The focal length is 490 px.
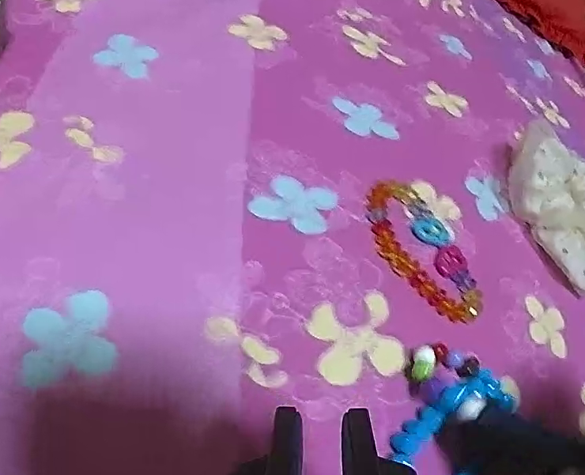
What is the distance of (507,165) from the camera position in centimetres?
33.4

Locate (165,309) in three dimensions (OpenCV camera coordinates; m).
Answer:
(-0.048, 0.026, 0.180)

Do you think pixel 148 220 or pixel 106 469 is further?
pixel 148 220

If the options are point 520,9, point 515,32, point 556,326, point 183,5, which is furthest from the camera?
point 520,9

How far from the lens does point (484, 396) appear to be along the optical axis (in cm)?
19.0

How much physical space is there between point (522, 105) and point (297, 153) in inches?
10.94

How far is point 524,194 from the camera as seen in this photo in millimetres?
288

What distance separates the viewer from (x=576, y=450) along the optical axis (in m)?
0.15

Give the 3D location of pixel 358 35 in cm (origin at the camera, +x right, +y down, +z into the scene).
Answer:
(4.9, -15.9, 35.6)

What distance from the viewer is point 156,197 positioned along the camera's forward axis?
206 mm

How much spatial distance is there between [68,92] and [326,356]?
18.0cm

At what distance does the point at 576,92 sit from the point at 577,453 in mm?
525

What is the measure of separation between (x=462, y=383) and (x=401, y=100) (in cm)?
20.1

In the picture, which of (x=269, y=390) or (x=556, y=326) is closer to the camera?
(x=269, y=390)

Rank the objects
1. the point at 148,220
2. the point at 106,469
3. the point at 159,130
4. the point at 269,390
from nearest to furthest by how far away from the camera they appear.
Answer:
the point at 106,469, the point at 269,390, the point at 148,220, the point at 159,130

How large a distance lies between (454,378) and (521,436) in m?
0.06

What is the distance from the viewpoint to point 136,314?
0.17 m

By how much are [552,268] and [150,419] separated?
26.3 centimetres

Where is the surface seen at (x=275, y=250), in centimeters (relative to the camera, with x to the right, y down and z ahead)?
(-0.7, 0.6, 21.3)

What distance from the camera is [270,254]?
211 mm

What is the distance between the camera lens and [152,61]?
255 millimetres

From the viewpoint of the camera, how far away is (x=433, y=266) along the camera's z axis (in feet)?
0.80

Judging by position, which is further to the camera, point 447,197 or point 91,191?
point 447,197
